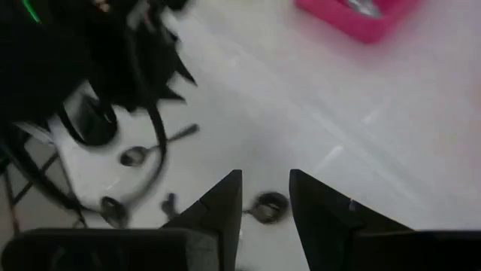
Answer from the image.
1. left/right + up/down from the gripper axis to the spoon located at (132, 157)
21.5 cm left and 13.9 cm down
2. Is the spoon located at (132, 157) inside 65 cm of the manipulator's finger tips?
yes
